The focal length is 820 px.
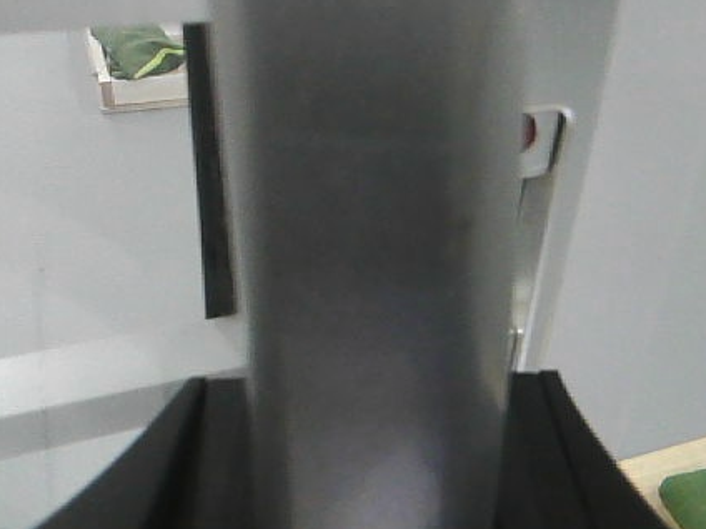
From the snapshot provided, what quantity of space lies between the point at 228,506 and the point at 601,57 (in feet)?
0.603

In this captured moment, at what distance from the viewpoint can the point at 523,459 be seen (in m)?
0.095

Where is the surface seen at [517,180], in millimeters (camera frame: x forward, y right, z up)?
(76, 15, 8)

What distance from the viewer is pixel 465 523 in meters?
0.087

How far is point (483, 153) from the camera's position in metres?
0.071

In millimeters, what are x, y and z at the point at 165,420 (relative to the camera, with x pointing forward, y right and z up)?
(103, -23, -19)

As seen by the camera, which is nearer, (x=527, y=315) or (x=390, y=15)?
(x=390, y=15)

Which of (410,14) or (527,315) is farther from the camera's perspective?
(527,315)

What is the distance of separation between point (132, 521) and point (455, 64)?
5.3 centimetres

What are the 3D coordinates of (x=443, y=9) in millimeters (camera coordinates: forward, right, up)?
(65, 7, 20)

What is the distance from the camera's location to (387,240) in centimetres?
7.3

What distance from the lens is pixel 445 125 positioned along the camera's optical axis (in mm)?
69

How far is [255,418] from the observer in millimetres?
85

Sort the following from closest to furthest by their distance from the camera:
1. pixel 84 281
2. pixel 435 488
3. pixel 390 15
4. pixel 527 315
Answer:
1. pixel 390 15
2. pixel 435 488
3. pixel 527 315
4. pixel 84 281

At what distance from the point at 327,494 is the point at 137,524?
0.060ft

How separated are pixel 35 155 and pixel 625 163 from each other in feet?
6.884

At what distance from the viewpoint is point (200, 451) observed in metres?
0.099

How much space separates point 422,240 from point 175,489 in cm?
4.1

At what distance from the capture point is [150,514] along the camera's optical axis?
0.271 ft

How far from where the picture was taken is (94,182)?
202.2 cm

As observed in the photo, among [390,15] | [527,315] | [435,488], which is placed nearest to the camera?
[390,15]

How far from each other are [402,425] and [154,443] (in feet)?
0.105
